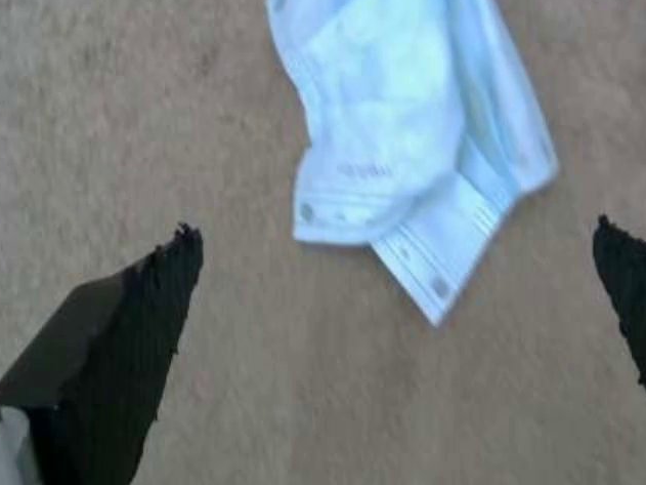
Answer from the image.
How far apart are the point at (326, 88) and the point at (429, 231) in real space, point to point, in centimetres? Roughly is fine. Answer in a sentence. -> The distance separating the point at (326, 88) and the point at (429, 231) is roughly 6 centimetres.
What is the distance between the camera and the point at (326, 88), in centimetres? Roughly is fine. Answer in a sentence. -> The point at (326, 88) lies at roughly 22 centimetres from the camera.
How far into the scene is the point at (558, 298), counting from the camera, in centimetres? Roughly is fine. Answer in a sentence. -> In this image, the depth of the point at (558, 298) is roughly 20 centimetres.
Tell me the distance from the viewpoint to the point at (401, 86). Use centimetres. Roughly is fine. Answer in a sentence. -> The point at (401, 86) sits 20 centimetres from the camera.
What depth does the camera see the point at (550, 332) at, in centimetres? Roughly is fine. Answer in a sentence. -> The point at (550, 332) sits 20 centimetres from the camera.
